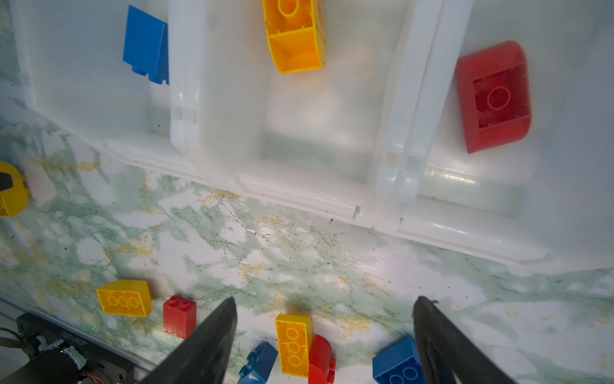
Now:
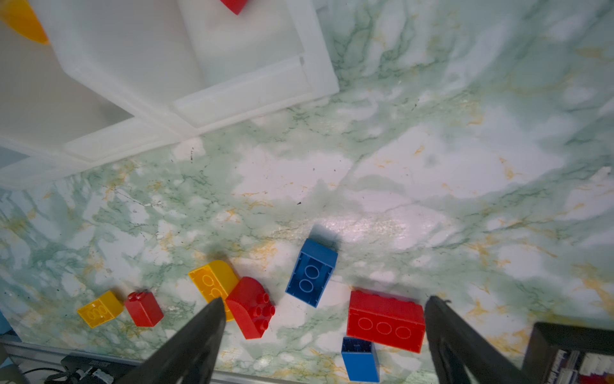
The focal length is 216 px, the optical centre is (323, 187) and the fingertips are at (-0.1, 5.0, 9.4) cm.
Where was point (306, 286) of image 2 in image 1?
[395, 380]
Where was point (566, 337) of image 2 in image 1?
out of view
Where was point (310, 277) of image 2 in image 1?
[405, 376]
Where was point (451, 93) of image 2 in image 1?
[596, 295]
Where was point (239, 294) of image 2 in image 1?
[317, 357]
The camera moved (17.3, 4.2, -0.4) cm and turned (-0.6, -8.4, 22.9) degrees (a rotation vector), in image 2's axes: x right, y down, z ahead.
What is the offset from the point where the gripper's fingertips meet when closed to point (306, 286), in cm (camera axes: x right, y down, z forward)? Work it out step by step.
Match in image 1: (395, 380)
Lens distortion: small
Without the rotation = (395, 380) rotated by (0.6, 8.4, -22.9) degrees = (508, 340)
Parallax in x = 508 - 306 = 202 px
Pixels from centre = 508 - 323 = 185 px
Depth = (focal length · move right - pixels from centre · move ahead) / parallax = (216 · 17.3 - 185 · (-0.4)) / 202 = (3736.8 - (-74)) / 202 = 3810.8 / 202 = 18.9 cm
Right of the camera ≈ -1.5 cm
Down from the camera ≈ 8.2 cm
Offset = (right, down, depth) - fingertips = (-1.5, 8.2, 18.9) - (-0.1, 5.0, 9.4) = (-1.4, 3.2, 9.5) cm
Between the fingers? no
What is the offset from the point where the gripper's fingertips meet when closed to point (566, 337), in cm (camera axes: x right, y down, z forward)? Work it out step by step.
Match in image 1: out of view, so can't triangulate
Depth by eye ≈ 16.3 cm
Right of the camera ≈ 18.5 cm
Down from the camera ≈ 10.8 cm
Offset = (right, down, depth) - fingertips = (18.5, 10.8, 16.3) - (-0.1, 5.0, 9.4) = (18.6, 5.8, 6.9) cm
Between the fingers? no
